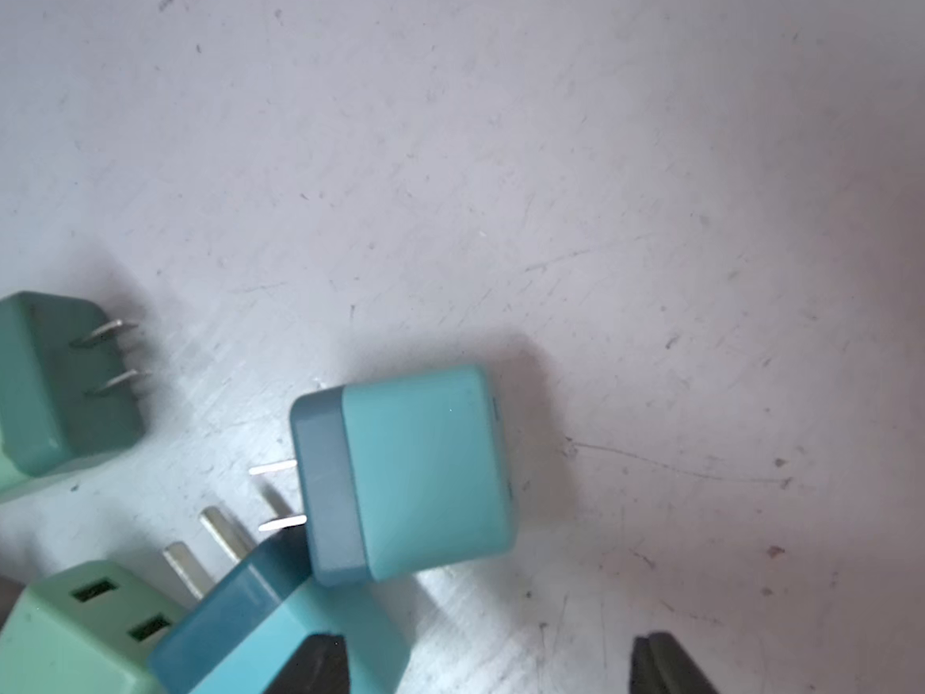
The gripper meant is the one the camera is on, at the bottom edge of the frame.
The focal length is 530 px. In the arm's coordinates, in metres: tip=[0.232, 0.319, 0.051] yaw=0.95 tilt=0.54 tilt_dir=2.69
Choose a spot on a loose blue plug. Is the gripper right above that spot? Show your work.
Loose blue plug: at (424, 471)
Going straight down, the gripper lands at: (520, 584)
Offset right in the picture ~ -0.020 m
Offset up in the picture ~ 0.030 m
Picture right, in the arm's axes = (cos(yaw), sin(yaw)) = (cos(0.95), sin(0.95)) = (0.582, 0.813)
Picture up, in the arm's axes = (-sin(yaw), cos(yaw)) = (-0.813, 0.582)
Move = offset right * picture right + offset up * picture up = -0.020 * (0.582, 0.813) + 0.030 * (-0.813, 0.582) = (-0.036, 0.001) m
New position = tip + move = (0.232, 0.319) + (-0.036, 0.001) = (0.196, 0.320) m
Distance to move = sqrt((-0.036)**2 + 0.001**2) = 0.036 m
Lined up (within 0.02 m)? 0.036 >= 0.02, so no
